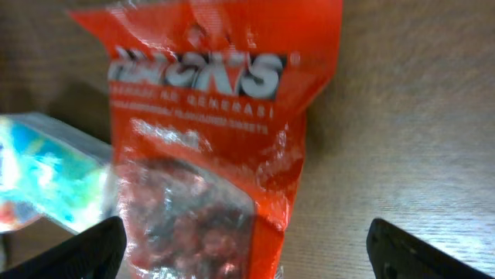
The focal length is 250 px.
Q: To aim at the packet at (x=56, y=159), where should the TCP go, across and up or down?
A: left by 10.5 cm, up by 0.4 cm
Q: Still short of the packet at (x=56, y=159) after the jaws advance 10 cm straight ahead? Yes or no?
A: no
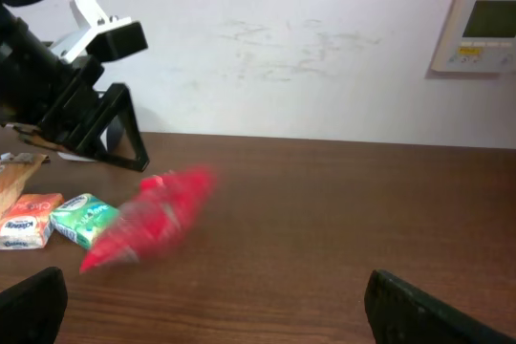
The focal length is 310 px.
Q: Still short of the packet at (x=22, y=232) after the jaws advance 48 cm straight ahead? Yes or no?
A: no
